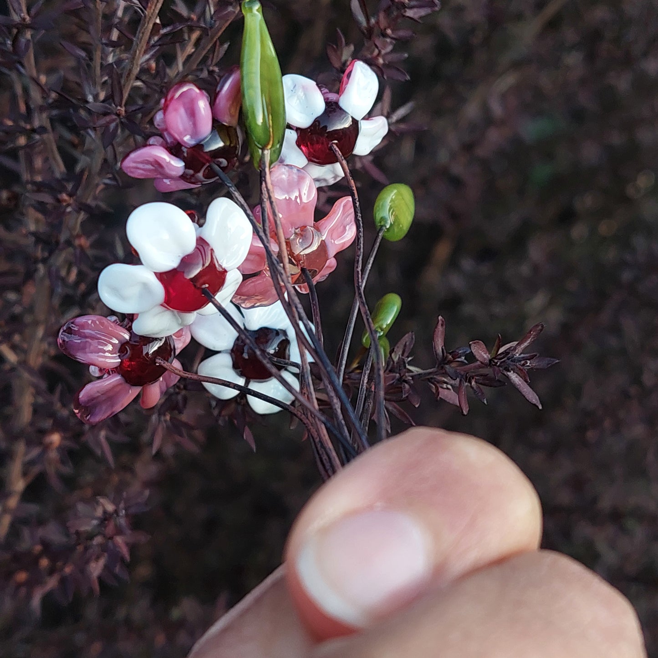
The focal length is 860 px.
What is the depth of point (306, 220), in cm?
10.9
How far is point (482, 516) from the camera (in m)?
0.091
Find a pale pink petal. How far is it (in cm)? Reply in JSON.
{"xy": [293, 196], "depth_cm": 10.7}
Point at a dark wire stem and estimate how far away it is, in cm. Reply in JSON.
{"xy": [298, 308], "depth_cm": 10.0}
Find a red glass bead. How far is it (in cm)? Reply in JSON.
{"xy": [193, 279], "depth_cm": 9.9}
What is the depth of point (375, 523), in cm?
9.0
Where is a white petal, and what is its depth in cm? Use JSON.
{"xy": [227, 232], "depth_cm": 10.0}
